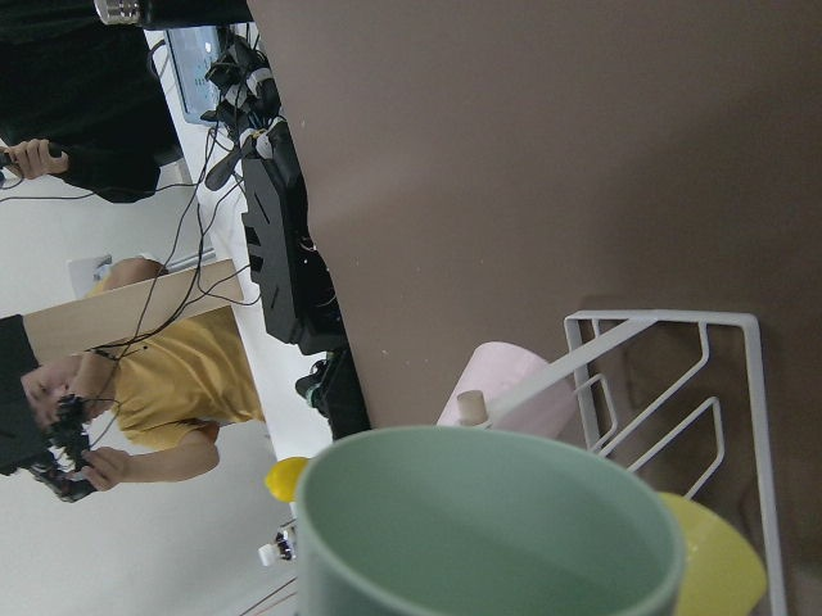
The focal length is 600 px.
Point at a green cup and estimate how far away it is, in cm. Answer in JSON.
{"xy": [432, 520], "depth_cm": 16.3}
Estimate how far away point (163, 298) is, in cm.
117.8
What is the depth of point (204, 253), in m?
1.333
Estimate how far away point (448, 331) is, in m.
0.579
